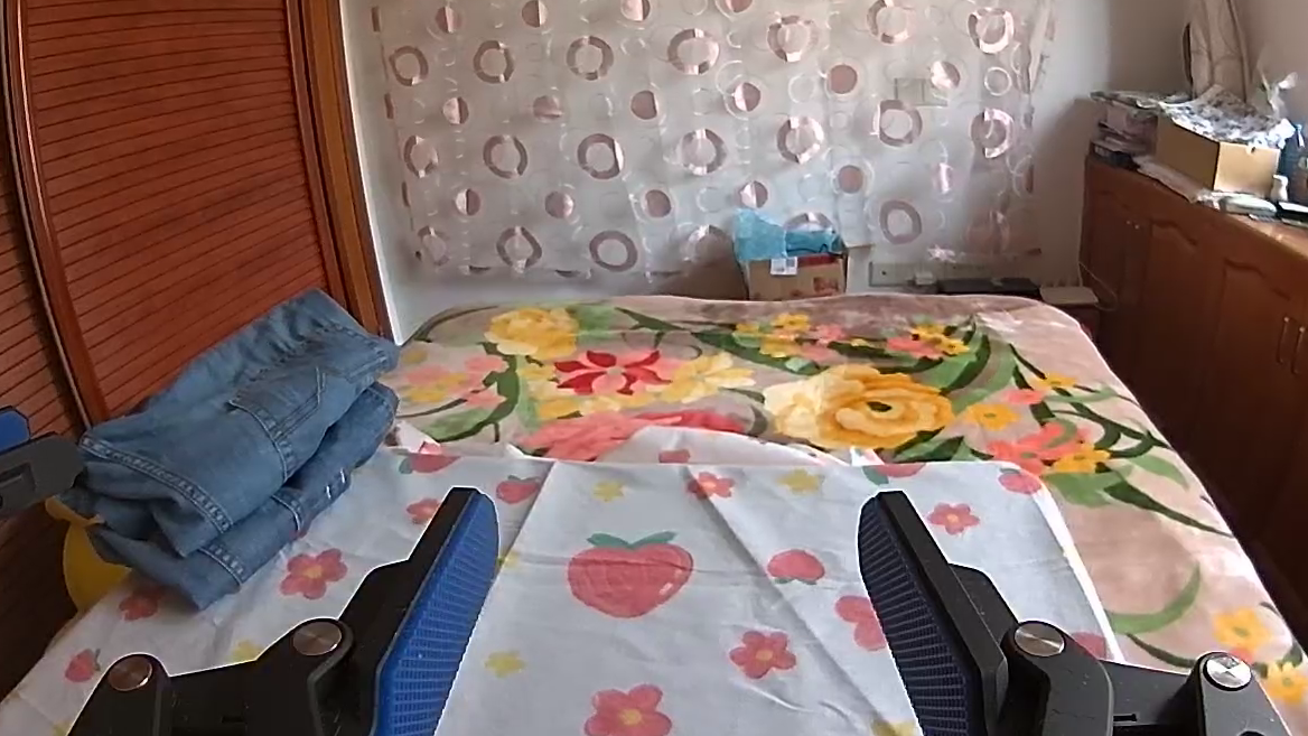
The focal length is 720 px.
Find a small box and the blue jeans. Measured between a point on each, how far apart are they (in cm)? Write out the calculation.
Small box: at (792, 277), depth ≈ 197.3 cm
Blue jeans: at (194, 484), depth ≈ 39.4 cm
Offset across the image ≈ 68.9 cm
Depth offset = 197.3 - 39.4 = 157.9 cm
Straight-line distance = √(offset across the image² + depth offset²) = √(68.9² + 157.9²) = 172.3 cm
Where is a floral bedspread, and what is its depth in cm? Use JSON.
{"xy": [891, 383], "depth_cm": 121.7}
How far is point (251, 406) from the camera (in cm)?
47.2
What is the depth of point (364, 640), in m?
0.08
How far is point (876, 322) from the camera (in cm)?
145.0
